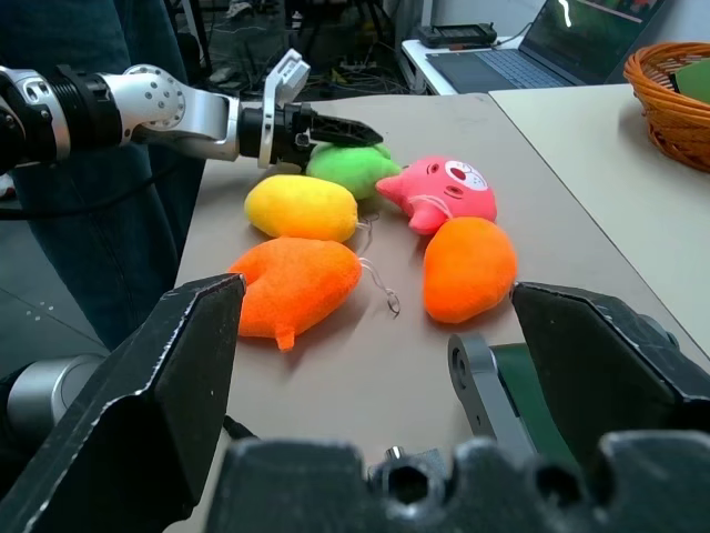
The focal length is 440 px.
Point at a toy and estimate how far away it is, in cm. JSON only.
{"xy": [437, 189], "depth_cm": 38.0}
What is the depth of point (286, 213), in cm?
37.2
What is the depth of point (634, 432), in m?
0.064
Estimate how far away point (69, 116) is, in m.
0.336
